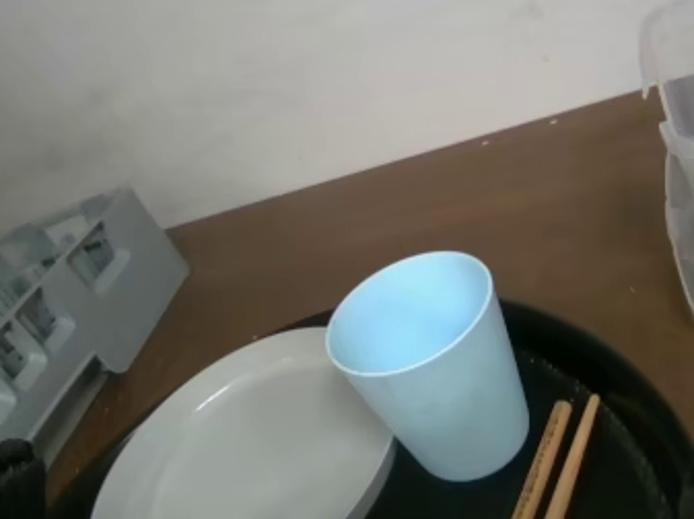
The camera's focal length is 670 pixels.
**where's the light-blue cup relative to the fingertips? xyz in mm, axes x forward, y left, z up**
226, -41, -6

